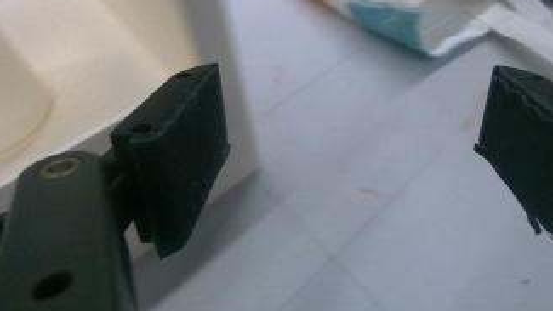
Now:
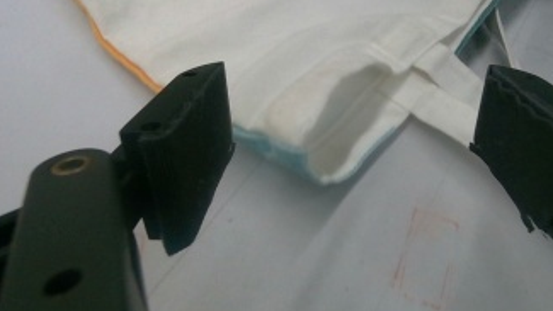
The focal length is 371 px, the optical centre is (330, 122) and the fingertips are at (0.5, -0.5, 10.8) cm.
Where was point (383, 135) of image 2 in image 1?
[468, 37]
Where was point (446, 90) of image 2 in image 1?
[523, 16]
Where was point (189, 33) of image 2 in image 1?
out of view
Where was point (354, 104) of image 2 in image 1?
[448, 15]
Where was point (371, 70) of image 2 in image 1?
out of view
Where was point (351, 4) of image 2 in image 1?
out of view
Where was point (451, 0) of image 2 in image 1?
out of view
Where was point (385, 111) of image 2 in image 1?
[470, 26]
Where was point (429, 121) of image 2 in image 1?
[506, 34]
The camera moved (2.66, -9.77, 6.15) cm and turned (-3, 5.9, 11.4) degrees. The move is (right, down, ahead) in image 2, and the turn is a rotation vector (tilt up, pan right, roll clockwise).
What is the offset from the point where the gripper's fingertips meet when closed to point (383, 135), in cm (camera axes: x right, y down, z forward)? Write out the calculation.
Match in image 1: (468, 37)
Lens distortion: small
Corrected for the turn = (468, 37) rotated by (3, -5.9, -11.4) degrees = (407, -2)
Disparity in y = -2 − 135 = -137 px
Pixels from centre = -2 − 122 = -124 px
Depth = (focal length × move down − pixels from centre × move ahead) / disparity = (371 × (-9.77) − (-124) × 6.15) / (-137) = (-3624.67 − (-762.6)) / (-137) = -2862.07 / (-137) = 20.9 cm
Right of the camera = (x − centre x) × depth / focal length = (383 − 330) × 20.9 / 371 = 3.0 cm
Down from the camera = (y − centre y) × depth / focal length = (135 − 122) × 20.9 / 371 = 0.7 cm
From the fingertips = (right, down, depth) − fingertips = (3.0, 0.7, 20.9) − (0.5, -0.5, 10.8) = (2.5, 1.2, 10.1) cm
Between the fingers? no
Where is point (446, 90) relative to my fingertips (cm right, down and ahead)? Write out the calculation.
Match in image 1: (523, 16)
Lens distortion: small
Corrected for the turn = (523, 16) rotated by (3, -5.9, -11.4) degrees = (455, -32)
Disparity in y = -32 − 90 = -122 px
Pixels from centre = -32 − 122 = -154 px
Depth = (focal length × move down − pixels from centre × move ahead) / disparity = (371 × (-9.77) − (-154) × 6.15) / (-122) = (-3624.67 − (-947.1)) / (-122) = -2677.57 / (-122) = 21.9 cm
Right of the camera = (x − centre x) × depth / focal length = (446 − 330) × 21.9 / 371 = 6.8 cm
Down from the camera = (y − centre y) × depth / focal length = (90 − 122) × 21.9 / 371 = -1.9 cm
From the fingertips = (right, down, depth) − fingertips = (6.8, -1.9, 21.9) − (0.5, -0.5, 10.8) = (6.3, -1.4, 11.1) cm
Between the fingers? no
